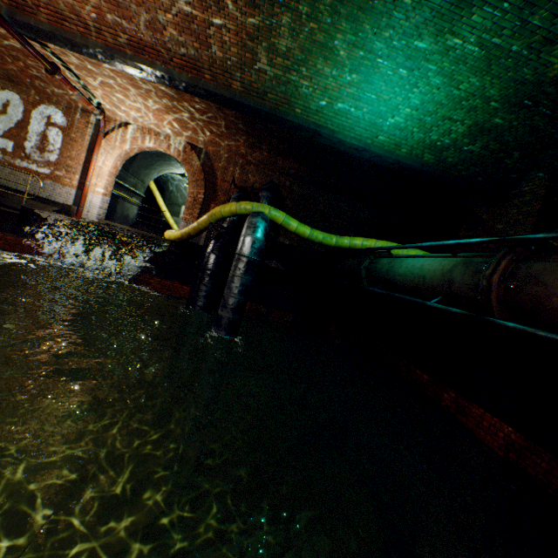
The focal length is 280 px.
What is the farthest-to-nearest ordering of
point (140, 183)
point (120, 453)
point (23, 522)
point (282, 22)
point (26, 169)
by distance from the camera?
point (140, 183), point (26, 169), point (120, 453), point (23, 522), point (282, 22)

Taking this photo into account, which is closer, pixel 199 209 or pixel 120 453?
pixel 120 453

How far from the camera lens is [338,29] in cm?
455

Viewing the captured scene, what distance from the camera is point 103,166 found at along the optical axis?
36.2ft

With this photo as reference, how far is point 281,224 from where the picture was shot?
8.58 m

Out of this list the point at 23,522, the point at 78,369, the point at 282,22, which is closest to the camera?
the point at 282,22

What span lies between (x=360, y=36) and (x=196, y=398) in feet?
26.1

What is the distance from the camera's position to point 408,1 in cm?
375

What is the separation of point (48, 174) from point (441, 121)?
527 inches

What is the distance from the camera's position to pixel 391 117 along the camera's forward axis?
614 cm

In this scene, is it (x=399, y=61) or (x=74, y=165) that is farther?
(x=74, y=165)

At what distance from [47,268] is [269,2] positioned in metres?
9.54

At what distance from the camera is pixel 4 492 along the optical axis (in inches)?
214

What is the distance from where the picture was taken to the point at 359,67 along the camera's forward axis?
518cm

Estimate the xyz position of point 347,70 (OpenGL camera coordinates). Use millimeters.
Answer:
(1306, 3985, -5324)

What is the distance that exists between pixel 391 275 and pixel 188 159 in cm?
918

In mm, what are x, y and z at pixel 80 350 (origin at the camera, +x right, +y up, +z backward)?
(-6743, -2445, -9484)

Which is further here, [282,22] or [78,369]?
[78,369]

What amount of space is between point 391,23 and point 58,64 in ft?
32.6

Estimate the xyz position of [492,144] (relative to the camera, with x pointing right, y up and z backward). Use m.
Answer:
(4.66, 2.95, -6.10)

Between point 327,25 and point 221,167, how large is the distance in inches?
300

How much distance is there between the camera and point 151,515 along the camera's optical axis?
623 cm

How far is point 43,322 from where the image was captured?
9.12 m
